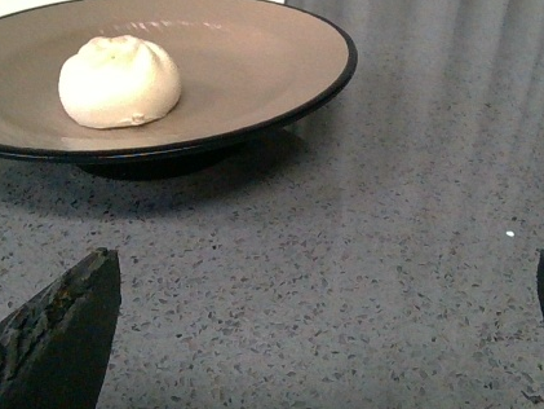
**Question:** Facing the lens head-on, would the off-white bun be off to your left or right?
**Answer:** Right

**Question:** From the middle of the image, which direction, right or left, should a sideways sweep go so that it meets the off-white bun on its way to the border?
**Answer:** Left

